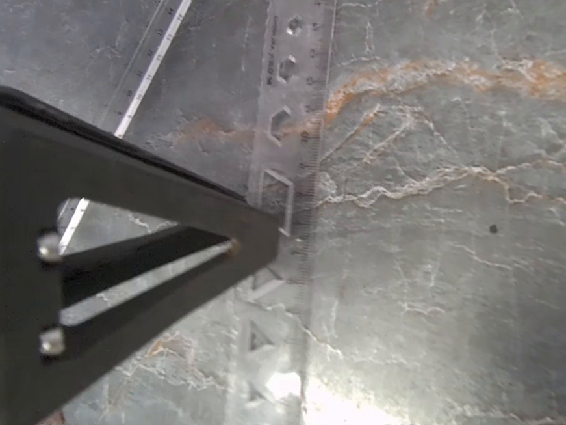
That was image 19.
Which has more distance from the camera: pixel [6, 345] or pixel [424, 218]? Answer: pixel [424, 218]
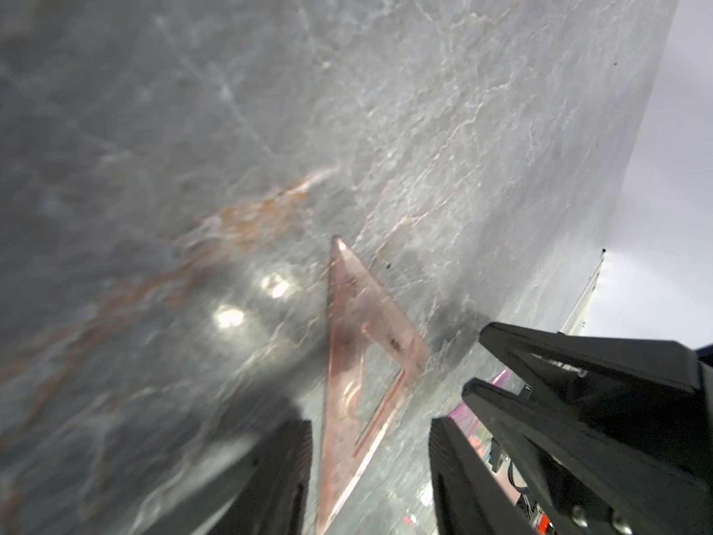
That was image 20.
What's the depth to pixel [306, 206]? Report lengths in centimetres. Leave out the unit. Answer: 7.4
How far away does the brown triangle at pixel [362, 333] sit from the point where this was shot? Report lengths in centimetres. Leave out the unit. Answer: 10.4
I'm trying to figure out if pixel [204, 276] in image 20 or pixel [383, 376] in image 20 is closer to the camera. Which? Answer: pixel [204, 276] in image 20
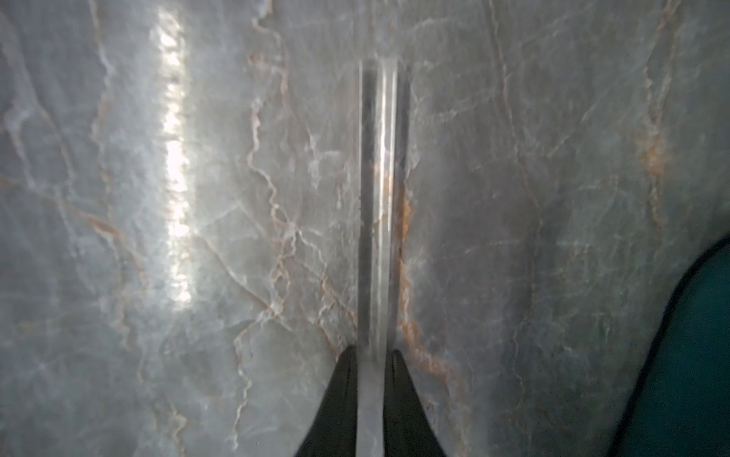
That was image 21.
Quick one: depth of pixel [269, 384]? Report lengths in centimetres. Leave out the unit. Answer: 9.5
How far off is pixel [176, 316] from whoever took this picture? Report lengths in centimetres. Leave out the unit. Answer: 8.4
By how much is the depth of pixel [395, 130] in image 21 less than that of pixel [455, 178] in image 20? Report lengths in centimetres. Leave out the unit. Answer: 3.6
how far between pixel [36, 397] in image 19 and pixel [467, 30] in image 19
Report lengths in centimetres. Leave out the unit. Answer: 14.8
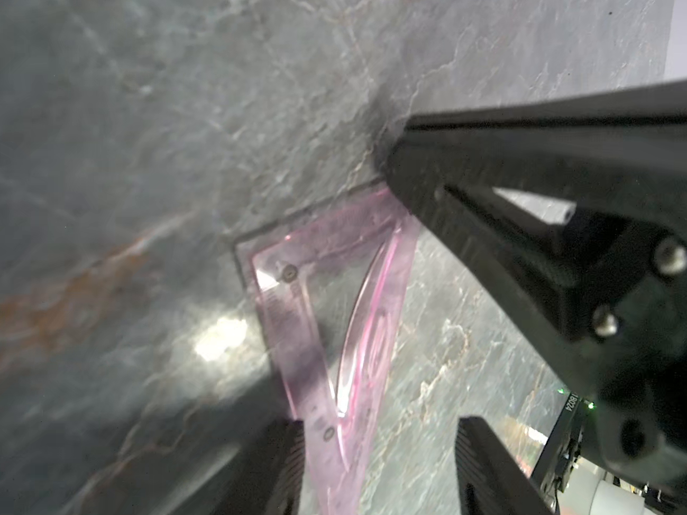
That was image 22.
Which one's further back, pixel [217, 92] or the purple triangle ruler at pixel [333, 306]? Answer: purple triangle ruler at pixel [333, 306]
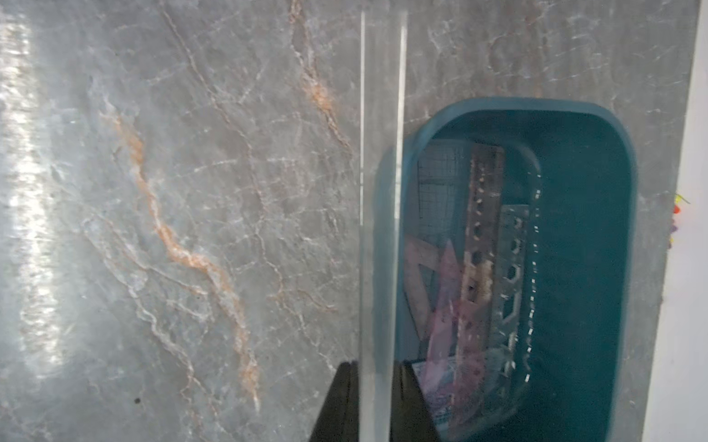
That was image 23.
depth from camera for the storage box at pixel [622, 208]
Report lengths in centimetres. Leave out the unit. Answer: 17.8
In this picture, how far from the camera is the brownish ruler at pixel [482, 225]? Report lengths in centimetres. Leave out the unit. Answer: 22.4
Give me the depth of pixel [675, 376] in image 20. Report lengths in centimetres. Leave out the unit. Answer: 11.0
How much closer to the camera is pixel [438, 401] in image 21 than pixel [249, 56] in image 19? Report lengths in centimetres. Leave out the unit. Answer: 7.9
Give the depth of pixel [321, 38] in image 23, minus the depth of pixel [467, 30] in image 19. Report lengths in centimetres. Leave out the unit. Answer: 4.1
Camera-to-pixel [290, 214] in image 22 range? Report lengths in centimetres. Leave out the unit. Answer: 8.5
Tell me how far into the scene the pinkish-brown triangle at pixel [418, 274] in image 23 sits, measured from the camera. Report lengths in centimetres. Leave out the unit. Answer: 21.6
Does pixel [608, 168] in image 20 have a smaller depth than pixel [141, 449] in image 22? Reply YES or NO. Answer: NO.
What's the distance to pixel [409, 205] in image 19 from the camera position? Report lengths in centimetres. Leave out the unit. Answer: 14.2
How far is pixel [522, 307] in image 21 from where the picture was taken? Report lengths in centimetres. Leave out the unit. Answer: 10.3
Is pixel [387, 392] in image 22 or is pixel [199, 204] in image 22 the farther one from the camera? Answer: pixel [387, 392] in image 22
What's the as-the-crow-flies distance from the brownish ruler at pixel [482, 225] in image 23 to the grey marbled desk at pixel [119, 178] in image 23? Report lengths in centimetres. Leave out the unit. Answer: 22.4
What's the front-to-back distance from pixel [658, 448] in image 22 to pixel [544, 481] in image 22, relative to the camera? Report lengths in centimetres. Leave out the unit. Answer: 24.0
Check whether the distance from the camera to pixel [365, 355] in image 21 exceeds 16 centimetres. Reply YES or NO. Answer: NO.
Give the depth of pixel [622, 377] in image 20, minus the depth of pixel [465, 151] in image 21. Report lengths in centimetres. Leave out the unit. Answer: 3.4
